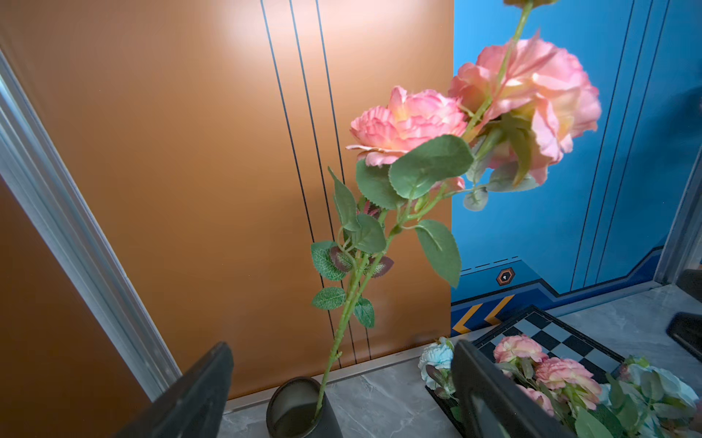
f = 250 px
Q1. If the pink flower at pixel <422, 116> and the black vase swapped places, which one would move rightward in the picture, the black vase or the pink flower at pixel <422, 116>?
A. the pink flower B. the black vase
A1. B

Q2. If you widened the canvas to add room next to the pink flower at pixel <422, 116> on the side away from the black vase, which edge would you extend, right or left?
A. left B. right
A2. B

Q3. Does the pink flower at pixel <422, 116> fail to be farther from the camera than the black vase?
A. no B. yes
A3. B

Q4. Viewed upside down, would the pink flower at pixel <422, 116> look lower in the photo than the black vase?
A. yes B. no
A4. A

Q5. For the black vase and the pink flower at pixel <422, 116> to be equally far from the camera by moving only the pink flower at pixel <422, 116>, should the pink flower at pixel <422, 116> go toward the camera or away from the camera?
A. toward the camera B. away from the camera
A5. B

